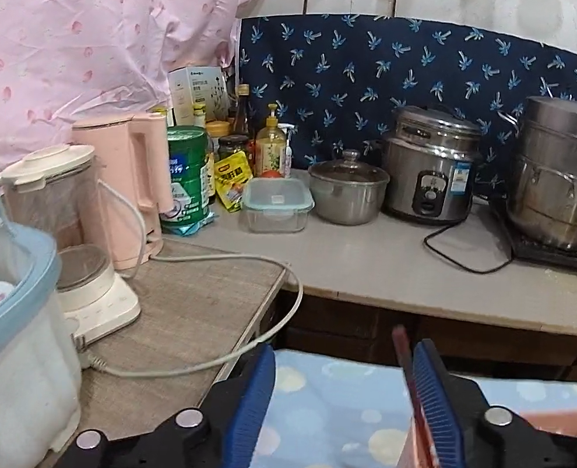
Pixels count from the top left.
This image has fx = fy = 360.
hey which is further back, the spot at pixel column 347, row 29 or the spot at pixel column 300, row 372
The spot at pixel column 347, row 29
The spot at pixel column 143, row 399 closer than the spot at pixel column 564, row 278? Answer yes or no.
Yes
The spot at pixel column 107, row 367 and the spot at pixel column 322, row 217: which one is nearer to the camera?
The spot at pixel column 107, row 367
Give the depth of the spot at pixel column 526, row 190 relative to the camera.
26.2 inches
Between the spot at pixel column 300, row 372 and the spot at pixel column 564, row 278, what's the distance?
23.9 inches
